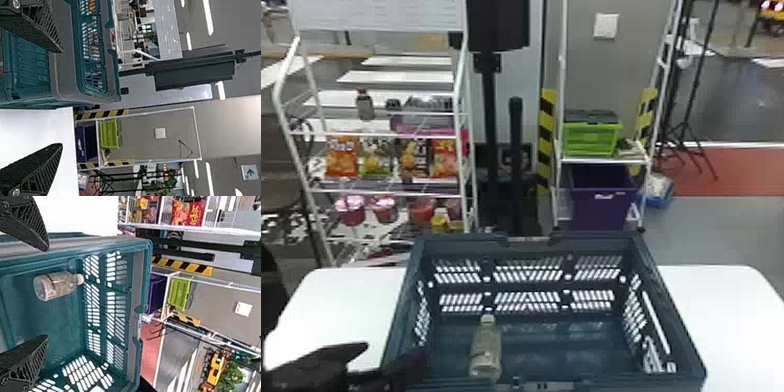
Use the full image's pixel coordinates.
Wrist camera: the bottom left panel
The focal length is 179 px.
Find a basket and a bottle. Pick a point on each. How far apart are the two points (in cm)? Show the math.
Basket: pixel (142, 281), depth ≈ 41.1 cm
Bottle: pixel (57, 284), depth ≈ 44.5 cm
Difference across the image ≈ 20.7 cm
Depth difference = 44.5 − 41.1 = 3.4 cm
Total distance = √(difference across the image² + depth difference²) = √(20.7² + 3.4²) = 21.0 cm
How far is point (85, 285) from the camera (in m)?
0.56
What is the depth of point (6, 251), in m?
0.21
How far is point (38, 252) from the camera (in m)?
0.22
